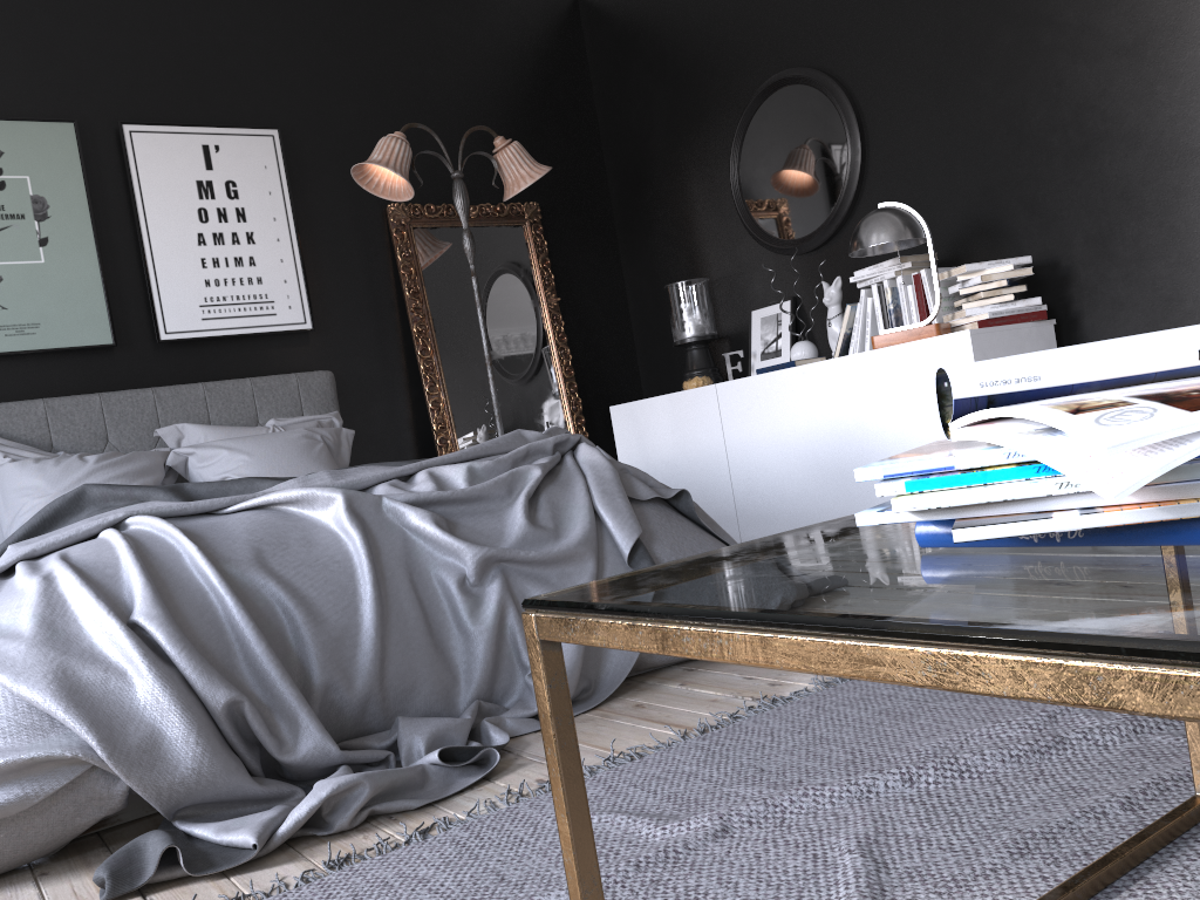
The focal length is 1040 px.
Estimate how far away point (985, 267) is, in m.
4.244
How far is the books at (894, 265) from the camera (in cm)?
467.3
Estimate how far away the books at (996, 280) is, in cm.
426.3
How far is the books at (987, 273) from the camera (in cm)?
427.6
